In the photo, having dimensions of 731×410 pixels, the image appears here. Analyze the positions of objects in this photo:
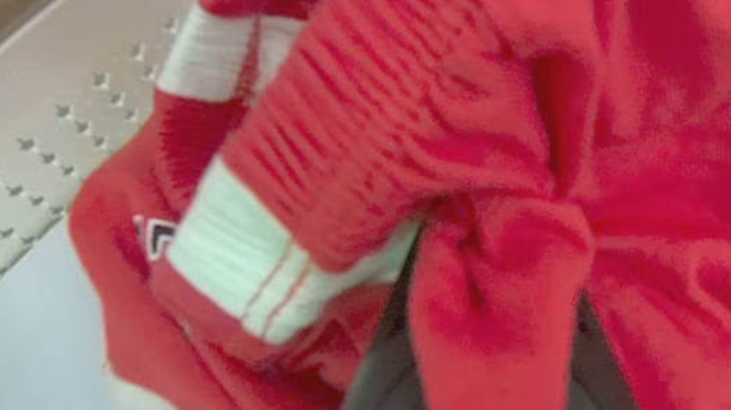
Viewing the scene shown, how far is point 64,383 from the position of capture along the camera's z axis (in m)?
0.24

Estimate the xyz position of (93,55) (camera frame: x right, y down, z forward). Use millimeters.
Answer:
(-73, -41, 197)

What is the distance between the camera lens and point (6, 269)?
0.24 metres

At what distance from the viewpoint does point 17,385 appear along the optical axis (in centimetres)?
23.5

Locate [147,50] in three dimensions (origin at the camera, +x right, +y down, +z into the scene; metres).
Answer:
(-0.063, -0.046, 0.210)

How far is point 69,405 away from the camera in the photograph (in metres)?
0.24

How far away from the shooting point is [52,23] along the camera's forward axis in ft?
0.58

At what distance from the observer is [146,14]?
0.20m

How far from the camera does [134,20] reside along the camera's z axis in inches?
7.76

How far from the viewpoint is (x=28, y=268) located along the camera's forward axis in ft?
0.79

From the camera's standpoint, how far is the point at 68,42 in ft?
0.61
